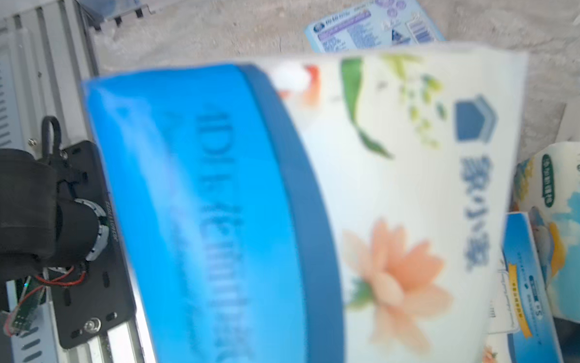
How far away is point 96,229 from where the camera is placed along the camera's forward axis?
36.9 cm

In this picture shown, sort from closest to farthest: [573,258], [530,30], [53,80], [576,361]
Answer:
[573,258]
[576,361]
[530,30]
[53,80]

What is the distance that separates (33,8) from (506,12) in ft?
2.072

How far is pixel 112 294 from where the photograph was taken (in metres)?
0.367

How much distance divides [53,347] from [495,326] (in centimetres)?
41.3

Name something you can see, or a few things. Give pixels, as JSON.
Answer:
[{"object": "blue-and-white tissue pack", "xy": [320, 241]}]

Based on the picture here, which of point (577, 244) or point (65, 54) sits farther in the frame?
point (65, 54)

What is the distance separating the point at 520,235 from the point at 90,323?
0.411m

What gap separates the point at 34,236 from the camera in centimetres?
27.1

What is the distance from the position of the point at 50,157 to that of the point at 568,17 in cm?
65.2

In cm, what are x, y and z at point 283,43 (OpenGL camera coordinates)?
(-0.7, 16.7, -41.7)

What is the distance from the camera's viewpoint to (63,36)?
45.4cm

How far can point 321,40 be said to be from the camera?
0.346m

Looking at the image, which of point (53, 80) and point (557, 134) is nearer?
point (557, 134)

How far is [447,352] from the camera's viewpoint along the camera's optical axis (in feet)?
0.172

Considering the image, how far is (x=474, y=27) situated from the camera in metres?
0.387

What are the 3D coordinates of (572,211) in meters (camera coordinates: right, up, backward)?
(0.238, -0.024, -0.245)

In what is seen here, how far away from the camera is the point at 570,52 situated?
1.193 feet
